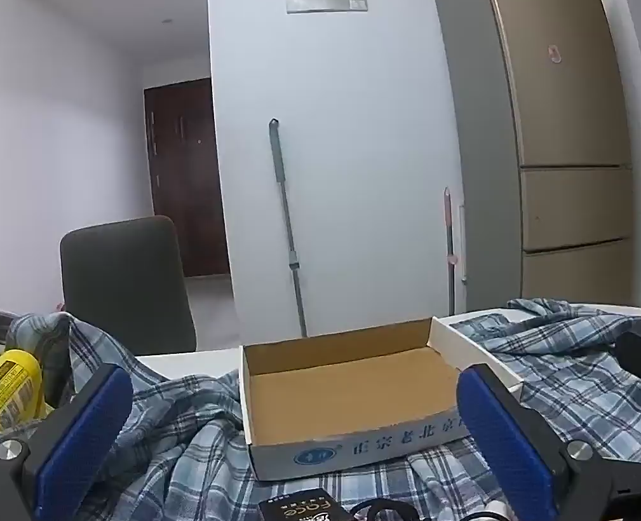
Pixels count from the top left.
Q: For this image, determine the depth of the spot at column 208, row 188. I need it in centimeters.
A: 397.7 centimeters
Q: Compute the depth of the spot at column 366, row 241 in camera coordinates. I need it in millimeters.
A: 1519 millimeters
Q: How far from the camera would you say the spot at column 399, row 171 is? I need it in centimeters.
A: 147.7 centimeters
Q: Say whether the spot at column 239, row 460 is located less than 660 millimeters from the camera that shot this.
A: yes
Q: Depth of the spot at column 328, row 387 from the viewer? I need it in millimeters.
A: 403 millimeters
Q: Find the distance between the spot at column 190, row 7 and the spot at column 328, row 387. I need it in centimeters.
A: 317.2 centimeters
